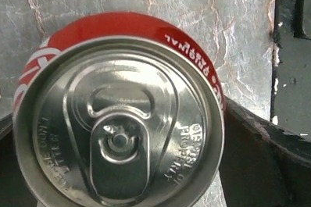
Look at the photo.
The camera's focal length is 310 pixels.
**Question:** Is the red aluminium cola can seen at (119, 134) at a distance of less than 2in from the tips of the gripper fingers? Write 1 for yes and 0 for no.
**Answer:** 0

